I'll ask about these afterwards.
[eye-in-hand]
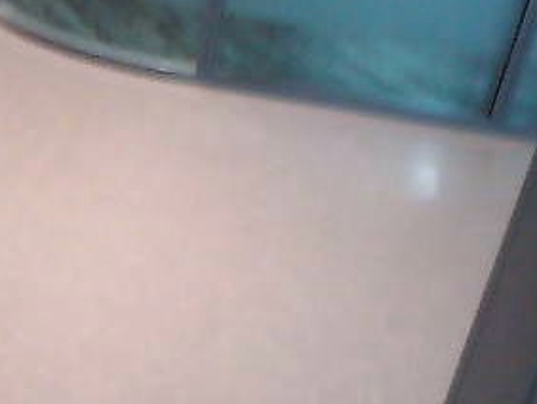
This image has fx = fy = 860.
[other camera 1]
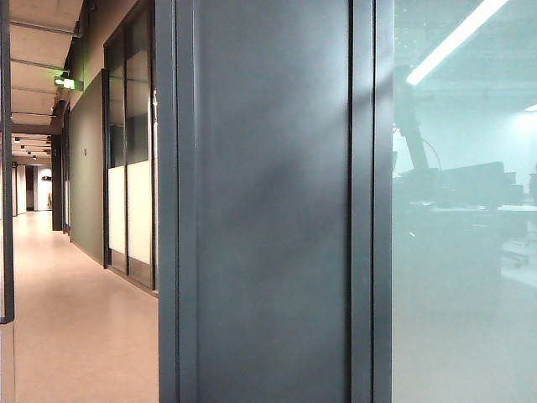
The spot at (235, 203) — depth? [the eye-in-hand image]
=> 2.21 meters
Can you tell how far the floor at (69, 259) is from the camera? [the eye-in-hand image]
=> 1.84 meters
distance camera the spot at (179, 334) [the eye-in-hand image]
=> 1.71 meters
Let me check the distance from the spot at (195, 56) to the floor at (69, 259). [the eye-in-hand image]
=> 1.26 meters
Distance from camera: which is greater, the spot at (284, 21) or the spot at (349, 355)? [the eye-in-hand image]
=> the spot at (284, 21)
